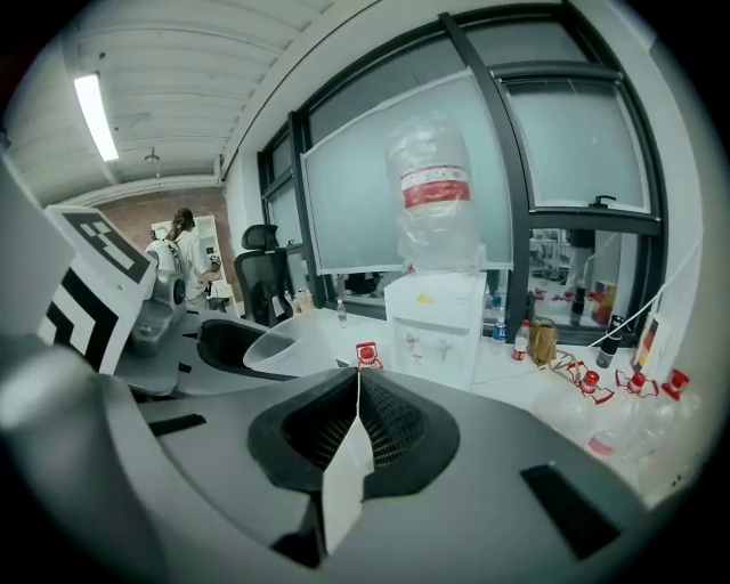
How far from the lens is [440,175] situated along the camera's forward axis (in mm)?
390

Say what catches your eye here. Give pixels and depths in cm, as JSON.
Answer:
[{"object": "cup", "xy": [283, 342], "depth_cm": 15.7}]

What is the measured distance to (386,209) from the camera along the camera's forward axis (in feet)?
3.754

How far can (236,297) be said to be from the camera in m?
2.548

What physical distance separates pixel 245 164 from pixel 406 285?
2.736 metres

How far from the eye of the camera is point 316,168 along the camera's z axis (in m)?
1.409

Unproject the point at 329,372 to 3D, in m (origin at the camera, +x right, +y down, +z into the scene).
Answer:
(-0.021, 0.051, 0.097)

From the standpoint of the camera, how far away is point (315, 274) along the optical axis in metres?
1.741

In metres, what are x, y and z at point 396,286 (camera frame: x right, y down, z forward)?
(0.107, -0.003, 0.549)

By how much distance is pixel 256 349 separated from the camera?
0.143m

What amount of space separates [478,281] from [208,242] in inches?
131.80

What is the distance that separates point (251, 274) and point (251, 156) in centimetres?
204.6

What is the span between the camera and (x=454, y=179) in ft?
1.277

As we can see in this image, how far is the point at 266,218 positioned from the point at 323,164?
1227 millimetres

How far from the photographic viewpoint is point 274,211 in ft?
6.702

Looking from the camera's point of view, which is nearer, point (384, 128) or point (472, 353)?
point (472, 353)

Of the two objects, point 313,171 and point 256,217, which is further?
point 256,217

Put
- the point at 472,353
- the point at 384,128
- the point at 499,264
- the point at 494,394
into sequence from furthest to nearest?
the point at 384,128, the point at 499,264, the point at 494,394, the point at 472,353
